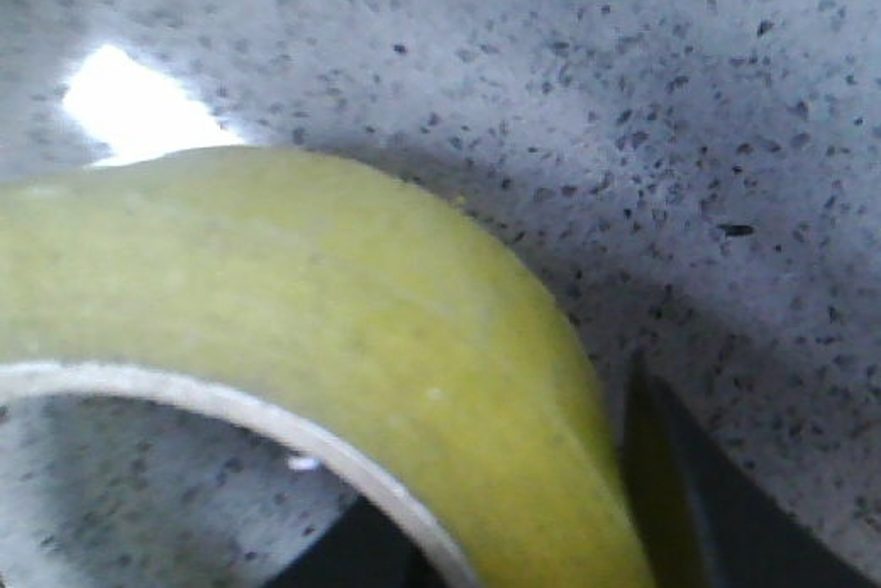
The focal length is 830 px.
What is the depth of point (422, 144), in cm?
15.2
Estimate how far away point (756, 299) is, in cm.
15.7
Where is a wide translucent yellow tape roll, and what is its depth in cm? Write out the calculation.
Position in the image: (299, 280)
Edge pixels: (39, 182), (626, 506)
Apparent size = √((626 - 39)² + (506 - 182)²) = 670 px
Real size ≈ 6.5 cm
Depth = focal length × real size / apparent size = 830 × 6.5 / 670 = 8.1 cm
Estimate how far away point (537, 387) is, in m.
0.082
